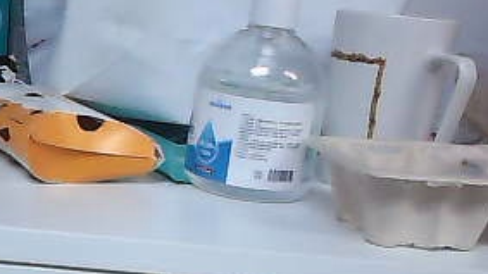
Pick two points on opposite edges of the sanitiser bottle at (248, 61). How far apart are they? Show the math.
True span ≈ 6.7 cm
Endpoints: (211, 55), (315, 74)
Apparent span = sqrt((315 - 211)^2 + (74 - 55)^2) = 106 px
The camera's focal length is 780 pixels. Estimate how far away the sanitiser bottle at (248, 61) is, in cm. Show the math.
Depth = focal length * true span / apparent span = 780 * 6.7 / 106 = 49.3 cm
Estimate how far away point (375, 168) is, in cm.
42.1
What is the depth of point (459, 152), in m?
0.479
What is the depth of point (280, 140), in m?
0.488
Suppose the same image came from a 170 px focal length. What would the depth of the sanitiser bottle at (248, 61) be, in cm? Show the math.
Depth = focal length * true span / apparent span = 170 * 6.7 / 106 = 10.7 cm
